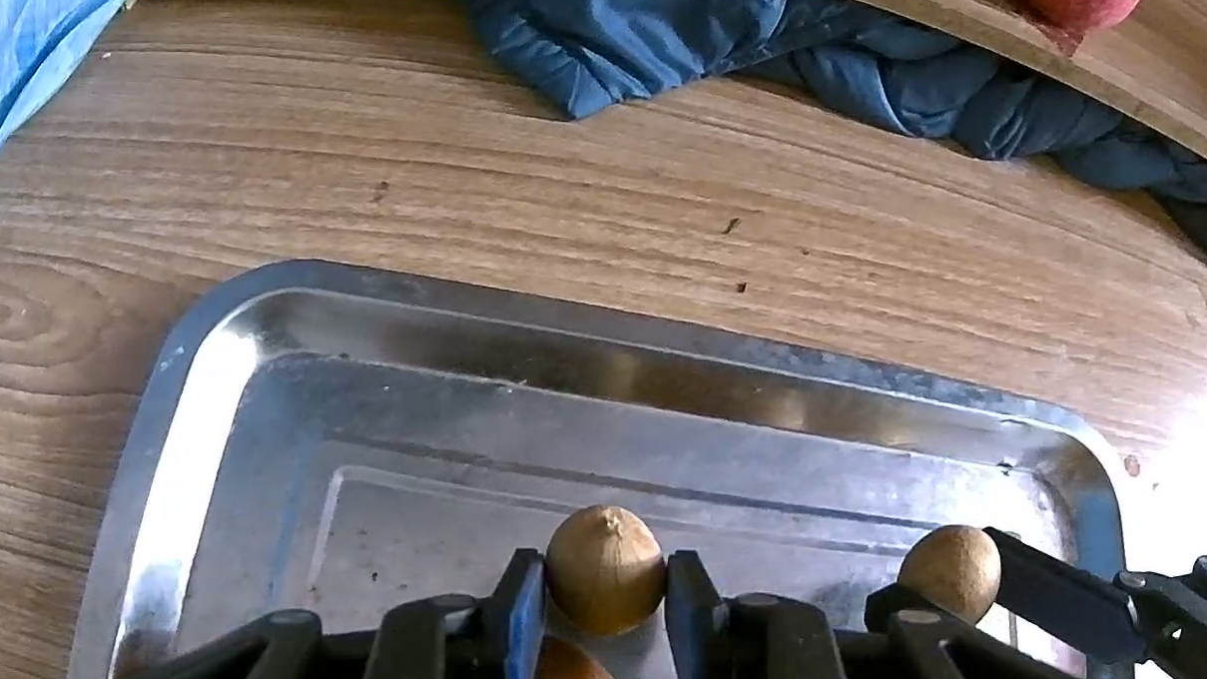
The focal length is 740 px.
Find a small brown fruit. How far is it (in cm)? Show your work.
Location: (603, 565)
Edge pixels: (605, 504), (605, 635)
Size in pixels = 635 - 504 = 131 px
Actual size ≈ 2.6 cm
Depth = focal length * actual size / size in pixels = 740 * 2.6 / 131 = 14.7 cm
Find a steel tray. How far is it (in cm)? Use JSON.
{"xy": [218, 347], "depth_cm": 17.6}
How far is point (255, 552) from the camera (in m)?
0.168
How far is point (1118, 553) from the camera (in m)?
0.200
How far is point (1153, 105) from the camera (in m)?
0.242
